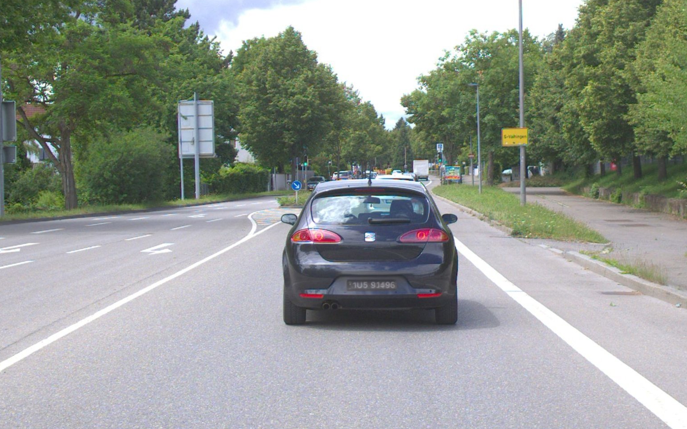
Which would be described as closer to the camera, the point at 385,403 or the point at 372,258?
the point at 385,403

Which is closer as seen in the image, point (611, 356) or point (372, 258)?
point (611, 356)

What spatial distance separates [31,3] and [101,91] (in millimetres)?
22233

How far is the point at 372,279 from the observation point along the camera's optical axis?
14.1 meters

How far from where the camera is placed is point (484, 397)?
10717mm

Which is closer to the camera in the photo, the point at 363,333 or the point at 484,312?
the point at 363,333

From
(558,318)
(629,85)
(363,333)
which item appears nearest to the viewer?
(363,333)

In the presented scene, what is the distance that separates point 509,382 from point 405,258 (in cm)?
314

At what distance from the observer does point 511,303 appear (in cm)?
1854

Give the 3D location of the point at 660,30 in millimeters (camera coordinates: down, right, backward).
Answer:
(-6822, 11808, -57104)

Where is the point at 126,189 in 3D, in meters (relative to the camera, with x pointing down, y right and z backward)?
(-1.16, -10.28, -72.77)

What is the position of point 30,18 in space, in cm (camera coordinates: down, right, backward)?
(-564, -906, -4440)

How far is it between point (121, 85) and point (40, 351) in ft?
161

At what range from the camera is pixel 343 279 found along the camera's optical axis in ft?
46.2

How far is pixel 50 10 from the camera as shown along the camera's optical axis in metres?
50.0

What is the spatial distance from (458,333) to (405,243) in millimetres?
1096

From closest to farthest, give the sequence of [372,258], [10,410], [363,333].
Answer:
[10,410]
[372,258]
[363,333]

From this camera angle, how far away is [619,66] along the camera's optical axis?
62733 mm

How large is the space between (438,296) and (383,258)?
610 mm

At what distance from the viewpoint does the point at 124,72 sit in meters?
64.0

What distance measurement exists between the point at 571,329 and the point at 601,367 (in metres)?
3.14

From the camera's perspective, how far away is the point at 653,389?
10.9m

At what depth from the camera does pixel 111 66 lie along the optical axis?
6109 centimetres
